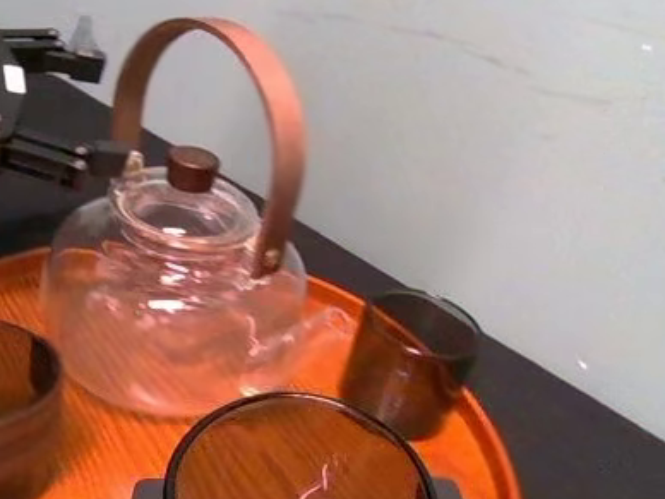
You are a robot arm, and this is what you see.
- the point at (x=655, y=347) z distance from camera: 45.7 centimetres
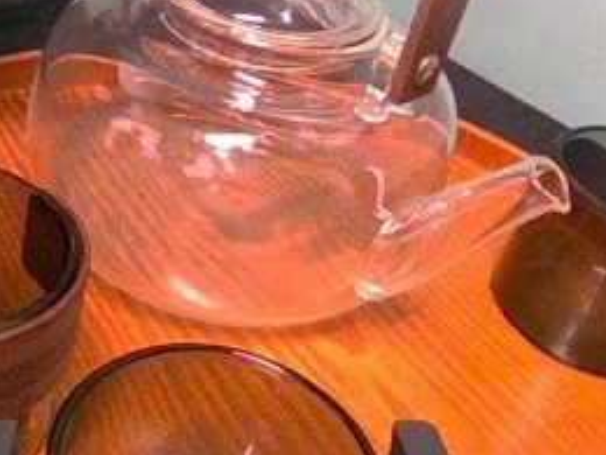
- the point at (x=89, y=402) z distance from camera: 18.5 centimetres
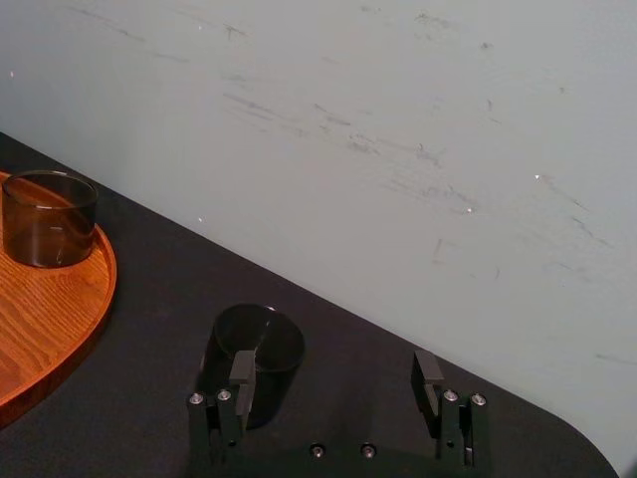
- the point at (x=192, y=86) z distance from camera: 42.6 centimetres
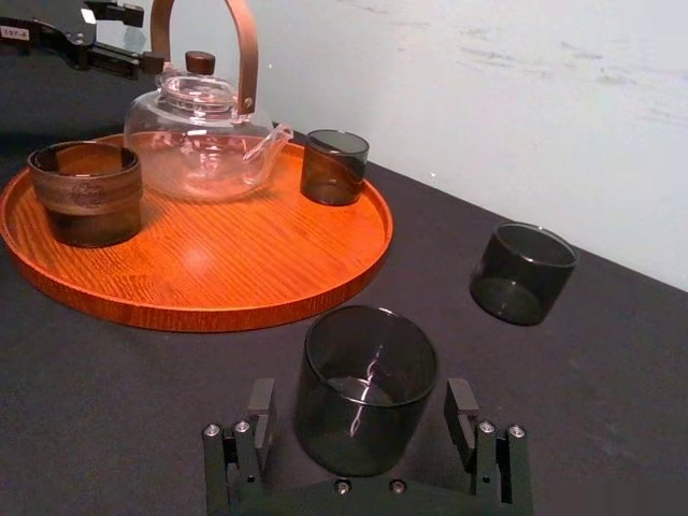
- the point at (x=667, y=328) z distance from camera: 36.9 centimetres
